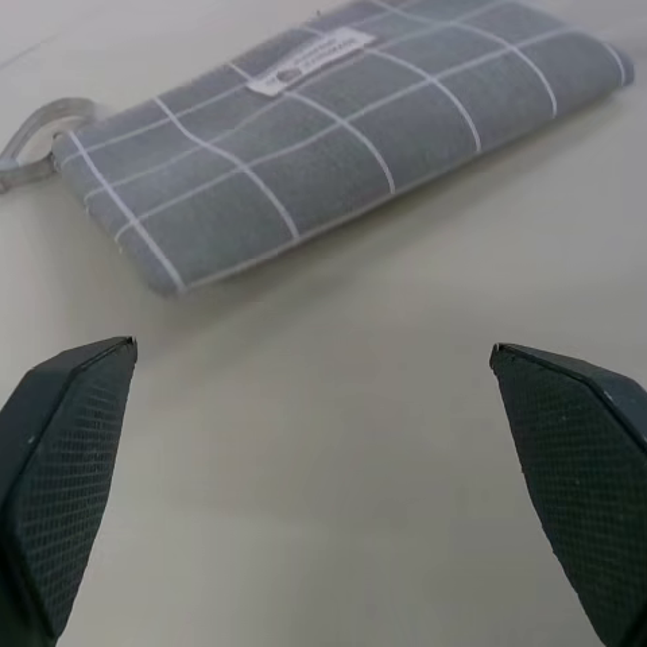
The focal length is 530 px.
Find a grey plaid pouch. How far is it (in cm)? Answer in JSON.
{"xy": [219, 174], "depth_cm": 17.9}
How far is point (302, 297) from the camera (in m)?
0.19
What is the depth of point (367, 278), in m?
0.19
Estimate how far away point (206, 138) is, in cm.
19.9
